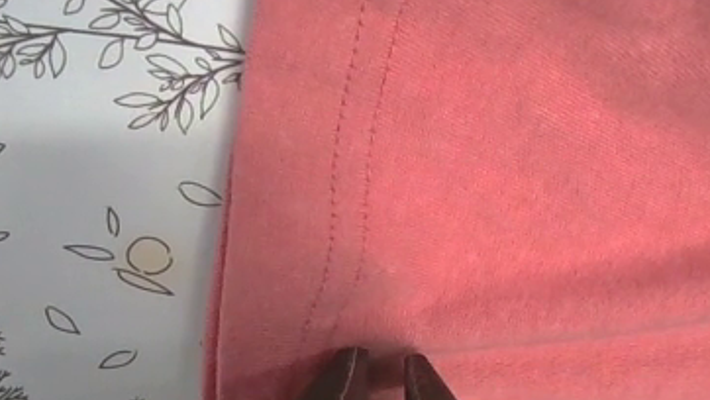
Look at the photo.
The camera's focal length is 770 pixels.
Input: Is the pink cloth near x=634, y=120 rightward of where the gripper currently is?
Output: yes
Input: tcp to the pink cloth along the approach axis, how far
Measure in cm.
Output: 3
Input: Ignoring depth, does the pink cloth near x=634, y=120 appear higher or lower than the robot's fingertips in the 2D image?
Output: higher
